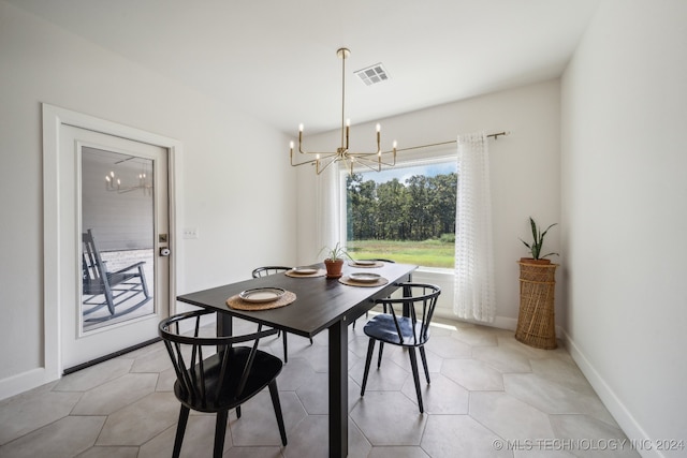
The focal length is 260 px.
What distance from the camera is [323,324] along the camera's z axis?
116cm

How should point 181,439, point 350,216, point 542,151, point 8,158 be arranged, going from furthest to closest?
1. point 350,216
2. point 542,151
3. point 8,158
4. point 181,439

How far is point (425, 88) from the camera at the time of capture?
9.27 ft

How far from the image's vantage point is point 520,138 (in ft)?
9.14

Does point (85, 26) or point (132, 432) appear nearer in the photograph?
point (132, 432)

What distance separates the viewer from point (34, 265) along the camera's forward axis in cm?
188

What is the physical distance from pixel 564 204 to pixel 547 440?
82.8 inches

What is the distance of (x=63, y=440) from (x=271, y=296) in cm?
136

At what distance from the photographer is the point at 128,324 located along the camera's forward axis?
2.43 m

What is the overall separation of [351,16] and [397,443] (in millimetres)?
2759

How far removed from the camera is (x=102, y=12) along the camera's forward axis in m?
1.82

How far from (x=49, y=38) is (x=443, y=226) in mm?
4050

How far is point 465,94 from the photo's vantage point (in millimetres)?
2945

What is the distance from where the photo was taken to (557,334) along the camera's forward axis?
2611mm

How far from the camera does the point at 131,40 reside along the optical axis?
2092 mm

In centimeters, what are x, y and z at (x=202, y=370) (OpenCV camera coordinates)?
(-59, 59, 107)

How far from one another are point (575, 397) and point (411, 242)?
2.19 metres

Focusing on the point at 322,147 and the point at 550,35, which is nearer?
the point at 550,35

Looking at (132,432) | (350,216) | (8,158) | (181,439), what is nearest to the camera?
(181,439)

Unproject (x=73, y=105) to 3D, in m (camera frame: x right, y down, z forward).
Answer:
(-2.15, -0.98, 2.04)

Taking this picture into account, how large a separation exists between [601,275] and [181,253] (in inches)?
145

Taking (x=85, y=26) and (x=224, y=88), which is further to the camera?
(x=224, y=88)

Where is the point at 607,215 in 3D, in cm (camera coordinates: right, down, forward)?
(178, -9, 173)
